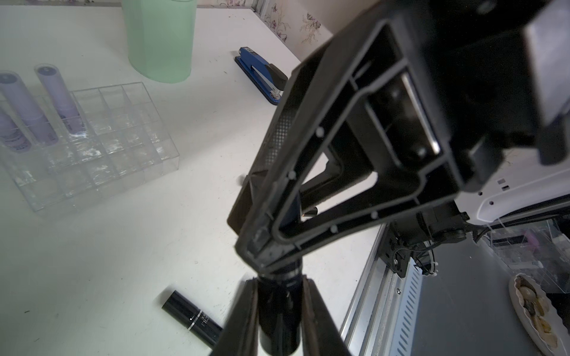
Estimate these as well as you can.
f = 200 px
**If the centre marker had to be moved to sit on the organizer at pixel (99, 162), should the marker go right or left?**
Left

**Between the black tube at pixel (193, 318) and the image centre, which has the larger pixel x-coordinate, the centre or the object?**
The centre

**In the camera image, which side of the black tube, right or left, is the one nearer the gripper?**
Right

